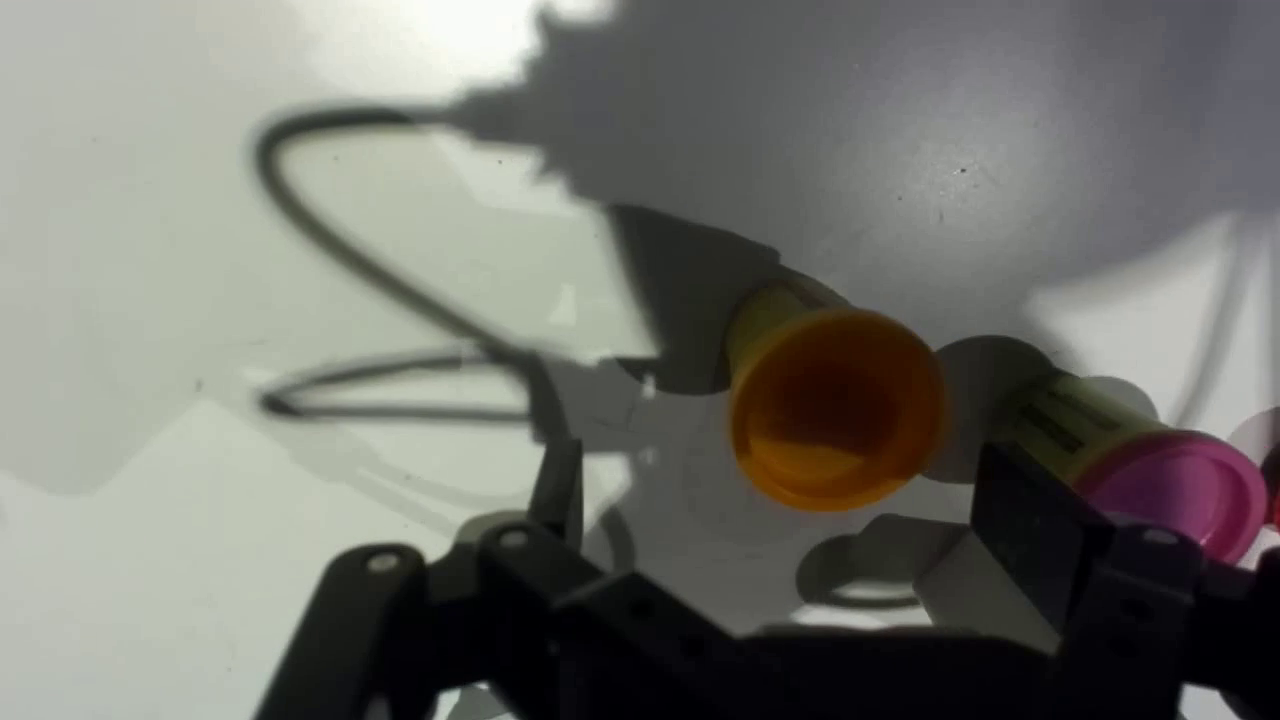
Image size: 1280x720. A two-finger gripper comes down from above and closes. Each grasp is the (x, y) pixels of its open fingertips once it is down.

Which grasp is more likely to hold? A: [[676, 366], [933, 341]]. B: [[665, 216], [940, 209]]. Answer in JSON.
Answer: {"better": "A", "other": "misses"}

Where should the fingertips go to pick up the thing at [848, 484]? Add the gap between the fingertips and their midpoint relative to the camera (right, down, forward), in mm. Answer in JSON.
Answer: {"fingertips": [[690, 440], [932, 293]], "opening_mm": 73, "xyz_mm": [43, 1, 194]}

